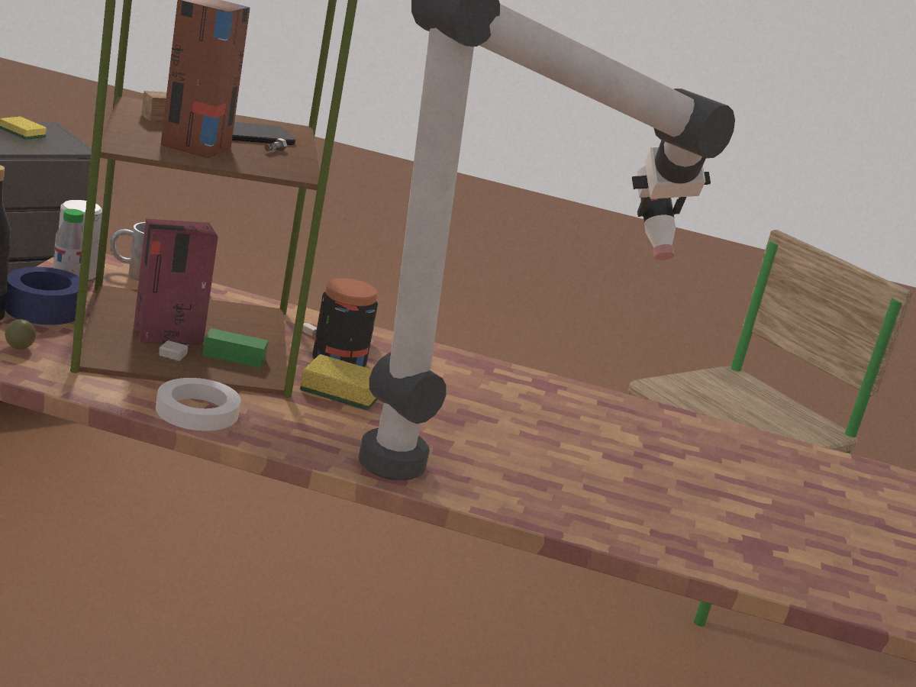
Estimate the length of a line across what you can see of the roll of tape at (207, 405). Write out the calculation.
Actual size ~ 11.1 cm
Edges: (156, 399), (239, 409)
Apparent size = sqrt((239 - 156)**2 + (409 - 399)**2) = 84 px
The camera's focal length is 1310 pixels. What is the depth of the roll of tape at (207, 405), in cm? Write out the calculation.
Distance from the camera = focal length * actual size / apparent size = 1310 * 11.1 / 84 = 173.1 cm
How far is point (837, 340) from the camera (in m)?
3.246
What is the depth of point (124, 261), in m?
2.227
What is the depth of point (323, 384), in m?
1.934
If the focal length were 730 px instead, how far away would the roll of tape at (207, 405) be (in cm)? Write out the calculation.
Distance from the camera = focal length * actual size / apparent size = 730 * 11.1 / 84 = 96.5 cm
